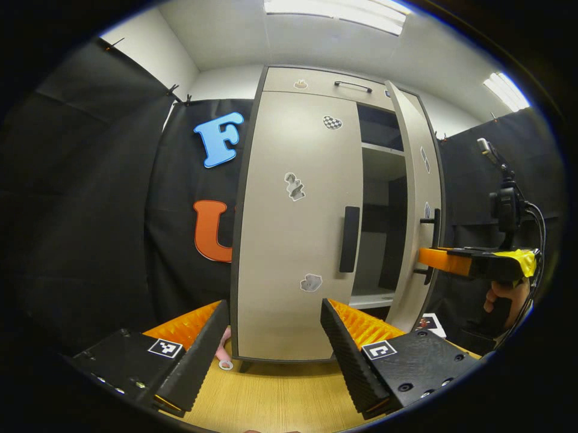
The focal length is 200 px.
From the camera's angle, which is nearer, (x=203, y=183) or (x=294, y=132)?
(x=294, y=132)

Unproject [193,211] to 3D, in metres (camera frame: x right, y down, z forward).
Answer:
(-0.393, -0.025, 0.725)

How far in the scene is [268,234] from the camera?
0.355 m

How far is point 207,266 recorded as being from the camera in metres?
0.708

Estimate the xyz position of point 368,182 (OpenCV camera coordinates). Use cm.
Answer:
(29.4, -14.3, 65.8)

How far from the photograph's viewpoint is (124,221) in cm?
51.5

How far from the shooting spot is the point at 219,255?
0.726 m

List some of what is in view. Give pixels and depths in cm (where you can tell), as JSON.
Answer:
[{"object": "stand", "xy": [506, 201]}, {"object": "black vertical handle", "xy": [349, 239], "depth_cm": 33.3}, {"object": "beige double-door shoe cabinet", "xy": [295, 240], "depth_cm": 35.8}, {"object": "slim handle", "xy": [353, 86], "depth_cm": 39.0}]

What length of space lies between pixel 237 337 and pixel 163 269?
21.54 inches

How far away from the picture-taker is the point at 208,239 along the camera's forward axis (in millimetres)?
725

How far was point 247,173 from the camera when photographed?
35.6cm

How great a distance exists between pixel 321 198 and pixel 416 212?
18.0cm

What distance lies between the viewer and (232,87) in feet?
2.652

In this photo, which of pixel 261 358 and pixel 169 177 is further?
pixel 169 177

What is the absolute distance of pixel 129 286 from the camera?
494 millimetres

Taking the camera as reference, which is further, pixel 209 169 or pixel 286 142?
pixel 209 169

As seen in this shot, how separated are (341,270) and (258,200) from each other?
0.215 m

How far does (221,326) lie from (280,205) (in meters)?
0.271
